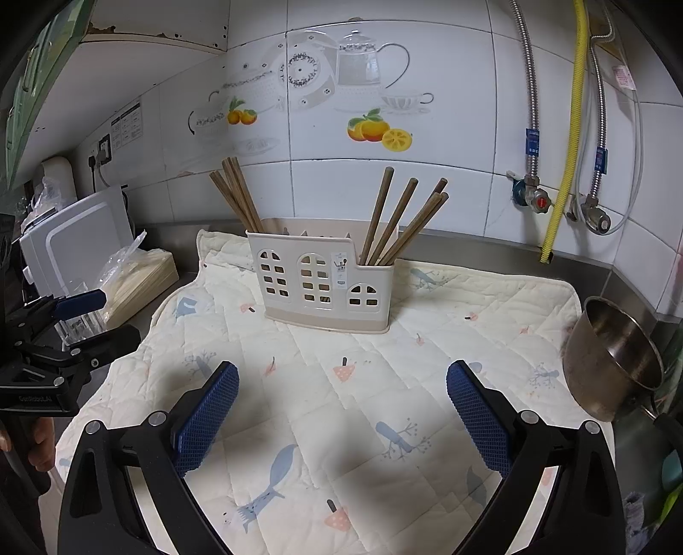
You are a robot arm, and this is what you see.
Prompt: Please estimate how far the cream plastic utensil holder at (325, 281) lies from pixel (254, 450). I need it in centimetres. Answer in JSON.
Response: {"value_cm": 21.7}

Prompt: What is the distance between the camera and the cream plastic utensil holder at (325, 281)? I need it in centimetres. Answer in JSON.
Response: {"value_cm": 33.4}

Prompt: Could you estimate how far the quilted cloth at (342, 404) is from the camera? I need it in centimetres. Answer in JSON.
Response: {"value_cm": 26.9}

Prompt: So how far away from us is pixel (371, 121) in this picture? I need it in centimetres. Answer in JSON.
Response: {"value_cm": 33.8}

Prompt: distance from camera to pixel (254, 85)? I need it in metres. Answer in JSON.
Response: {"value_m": 0.335}

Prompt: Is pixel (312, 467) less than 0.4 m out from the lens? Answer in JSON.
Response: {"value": true}

